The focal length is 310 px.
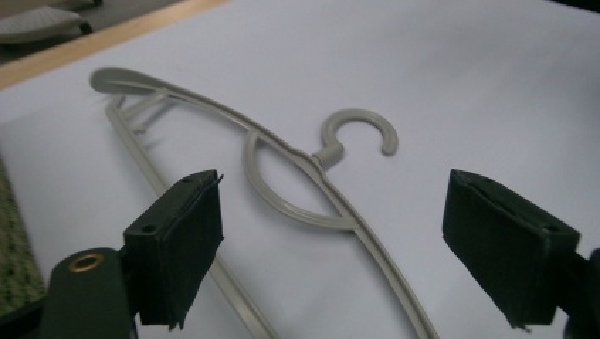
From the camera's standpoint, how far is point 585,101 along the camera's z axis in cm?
28.8

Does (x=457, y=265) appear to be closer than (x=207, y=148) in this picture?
Yes

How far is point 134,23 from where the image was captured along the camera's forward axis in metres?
0.434

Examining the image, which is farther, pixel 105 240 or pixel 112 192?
pixel 112 192

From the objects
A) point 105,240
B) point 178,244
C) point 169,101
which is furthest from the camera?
point 169,101

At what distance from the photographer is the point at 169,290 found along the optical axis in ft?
0.216

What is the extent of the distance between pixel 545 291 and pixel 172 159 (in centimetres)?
24.7

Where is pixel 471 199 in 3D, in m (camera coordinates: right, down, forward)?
(0.047, 0.008, 0.083)

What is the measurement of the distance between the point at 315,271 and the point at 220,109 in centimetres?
16.5

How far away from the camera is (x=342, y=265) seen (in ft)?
0.640

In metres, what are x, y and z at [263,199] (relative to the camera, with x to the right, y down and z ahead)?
(-0.026, 0.021, 0.215)

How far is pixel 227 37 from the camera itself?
372 millimetres

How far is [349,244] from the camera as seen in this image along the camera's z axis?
8.02 inches

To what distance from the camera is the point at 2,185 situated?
0.223m

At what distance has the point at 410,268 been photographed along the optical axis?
0.632 ft

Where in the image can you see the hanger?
(326, 151)

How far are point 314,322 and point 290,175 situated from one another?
0.107m

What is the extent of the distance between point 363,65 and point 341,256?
21.7cm
